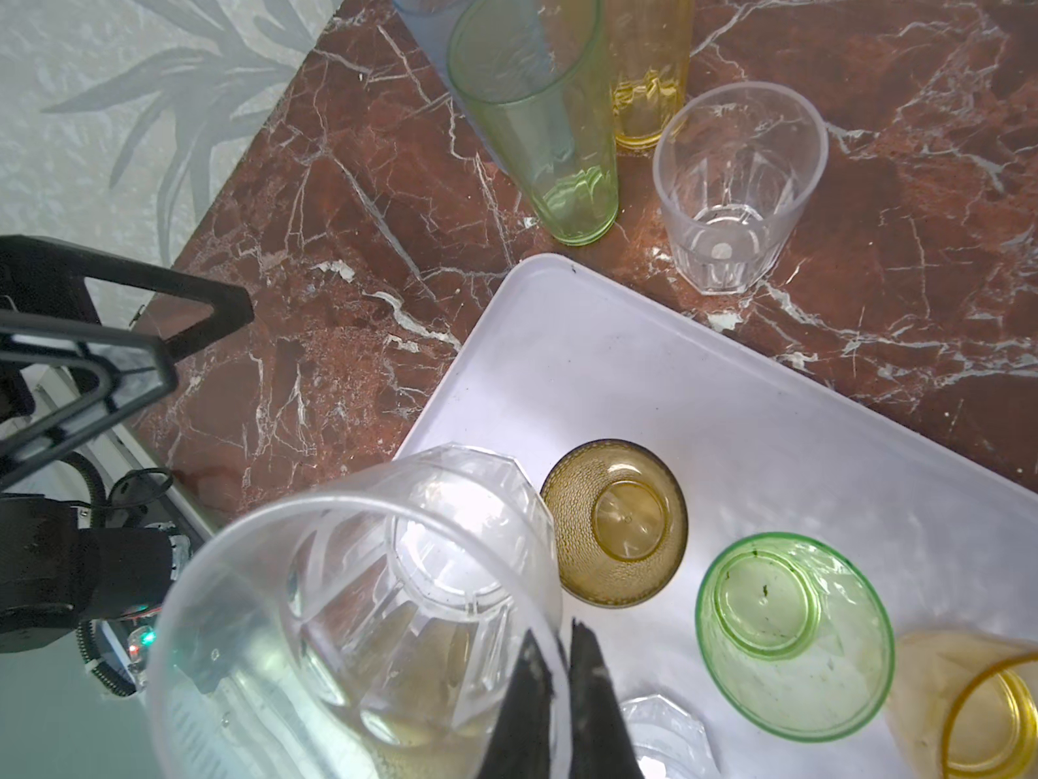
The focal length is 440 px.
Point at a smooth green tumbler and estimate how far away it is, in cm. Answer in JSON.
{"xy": [537, 104], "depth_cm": 21.5}
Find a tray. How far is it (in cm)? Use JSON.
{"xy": [576, 366], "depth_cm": 32.0}
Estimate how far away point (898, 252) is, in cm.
27.8
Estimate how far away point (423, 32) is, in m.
0.259
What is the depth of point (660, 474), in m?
0.209
